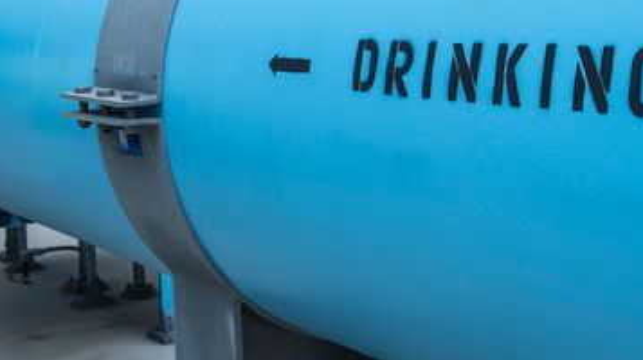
<question>What's the distance to the metal clamp bracket from the camera position?</question>
<answer>Looks like 2.98 m.</answer>
<question>In this image, is the gray metal band around pipe seen at (146, 58) over 5 m away from the camera?</question>
<answer>no</answer>
<question>what depth is the surface at (190, 60) at</question>
<answer>I'd say 2.85 m.</answer>
<question>delta depth the surface at (308, 96) vs the surface at (526, 20)?</question>
<answer>Something like 0.36 m.</answer>
<question>the camera and the surface at (168, 78) less than 7 m apart?</question>
<answer>yes</answer>
<question>Can you estimate how far the gray metal band around pipe seen at (146, 58) is from the metal clamp bracket seen at (116, 114)?</question>
<answer>It's about 0.13 m.</answer>
<question>Find the distance between the surface at (526, 20) and the surface at (190, 60).</question>
<answer>0.92 m or so.</answer>
